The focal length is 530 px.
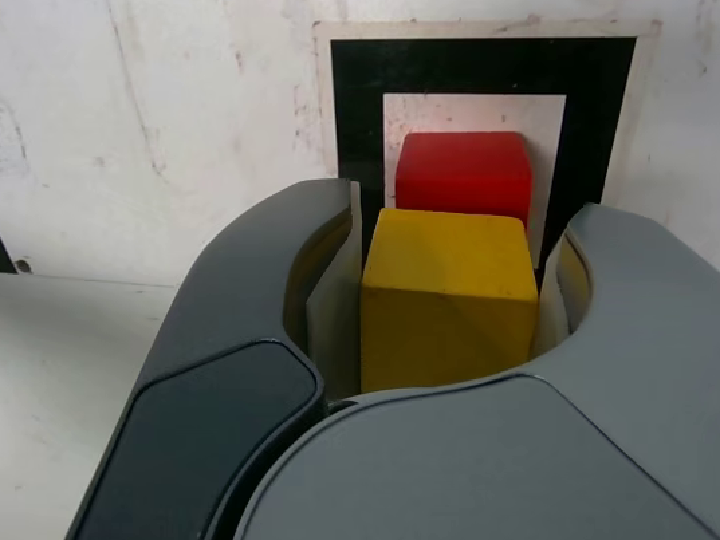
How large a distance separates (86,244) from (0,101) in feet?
0.229

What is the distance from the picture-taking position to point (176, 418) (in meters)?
0.067

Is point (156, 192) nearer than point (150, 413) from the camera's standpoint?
No

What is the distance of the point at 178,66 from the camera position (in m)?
0.185

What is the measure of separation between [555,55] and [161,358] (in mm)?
153

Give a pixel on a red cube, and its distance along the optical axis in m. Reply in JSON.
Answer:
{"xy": [463, 174], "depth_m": 0.154}

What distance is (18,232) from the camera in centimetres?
24.2

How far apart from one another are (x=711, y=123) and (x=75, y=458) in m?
0.390

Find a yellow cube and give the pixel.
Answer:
(445, 295)

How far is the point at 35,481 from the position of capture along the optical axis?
368 mm

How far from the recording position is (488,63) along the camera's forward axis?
17.1 cm

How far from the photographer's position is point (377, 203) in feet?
0.676

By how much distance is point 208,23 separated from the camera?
0.576ft

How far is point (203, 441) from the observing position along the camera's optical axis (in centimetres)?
6.4

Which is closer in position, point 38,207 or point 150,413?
point 150,413

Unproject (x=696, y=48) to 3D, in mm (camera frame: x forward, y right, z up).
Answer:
(160, 103, 68)

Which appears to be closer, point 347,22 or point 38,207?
point 347,22

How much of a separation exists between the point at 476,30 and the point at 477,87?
0.061ft

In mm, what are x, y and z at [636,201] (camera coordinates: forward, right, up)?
(191, 100, 25)
